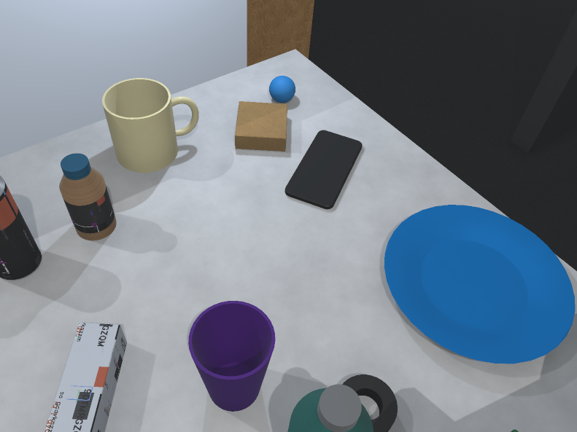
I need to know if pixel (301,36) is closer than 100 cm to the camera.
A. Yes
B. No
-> B. No
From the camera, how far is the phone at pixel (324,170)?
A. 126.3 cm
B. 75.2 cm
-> B. 75.2 cm
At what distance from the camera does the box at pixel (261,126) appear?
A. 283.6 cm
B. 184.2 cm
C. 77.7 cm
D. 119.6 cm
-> C. 77.7 cm
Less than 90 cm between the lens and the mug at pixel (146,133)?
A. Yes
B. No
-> A. Yes
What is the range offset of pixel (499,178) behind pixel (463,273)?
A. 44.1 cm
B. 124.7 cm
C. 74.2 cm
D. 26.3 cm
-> B. 124.7 cm
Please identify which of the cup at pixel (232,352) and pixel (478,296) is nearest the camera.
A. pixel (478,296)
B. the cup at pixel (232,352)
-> B. the cup at pixel (232,352)
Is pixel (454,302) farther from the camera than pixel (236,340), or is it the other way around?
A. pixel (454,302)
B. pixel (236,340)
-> A. pixel (454,302)
